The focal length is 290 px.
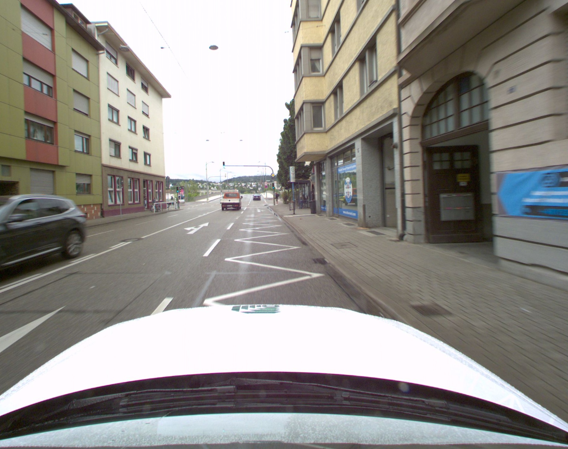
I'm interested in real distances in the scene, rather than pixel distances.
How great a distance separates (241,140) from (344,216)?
3072 centimetres

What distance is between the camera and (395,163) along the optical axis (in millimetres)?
8817

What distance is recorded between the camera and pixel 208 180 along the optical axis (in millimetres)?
65221

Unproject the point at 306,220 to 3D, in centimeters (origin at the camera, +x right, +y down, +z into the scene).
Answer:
(111, -25, 1566)

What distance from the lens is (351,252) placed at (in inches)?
297

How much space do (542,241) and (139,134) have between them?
33.8 metres

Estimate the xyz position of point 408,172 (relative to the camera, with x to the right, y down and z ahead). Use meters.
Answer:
(3.26, -1.39, 8.10)

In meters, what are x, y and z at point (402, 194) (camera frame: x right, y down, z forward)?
(3.26, -0.88, 8.58)

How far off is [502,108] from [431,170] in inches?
120

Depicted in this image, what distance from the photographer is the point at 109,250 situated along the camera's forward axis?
8.01 m

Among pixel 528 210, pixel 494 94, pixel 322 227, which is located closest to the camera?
pixel 528 210

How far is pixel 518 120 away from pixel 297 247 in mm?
5534

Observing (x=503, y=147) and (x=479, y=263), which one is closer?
(x=503, y=147)

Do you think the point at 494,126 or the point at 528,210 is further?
the point at 494,126

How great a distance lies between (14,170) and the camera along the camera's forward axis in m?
13.7

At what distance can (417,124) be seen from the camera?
26.0 feet

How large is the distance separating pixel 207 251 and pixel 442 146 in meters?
6.80

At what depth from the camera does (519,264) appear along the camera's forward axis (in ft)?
16.9

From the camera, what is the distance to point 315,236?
1036 centimetres

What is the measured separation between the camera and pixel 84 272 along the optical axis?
5.66 meters

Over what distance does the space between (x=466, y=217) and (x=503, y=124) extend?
3.64 m

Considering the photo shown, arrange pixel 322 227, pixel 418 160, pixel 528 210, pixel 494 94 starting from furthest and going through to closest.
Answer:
pixel 322 227 → pixel 418 160 → pixel 494 94 → pixel 528 210
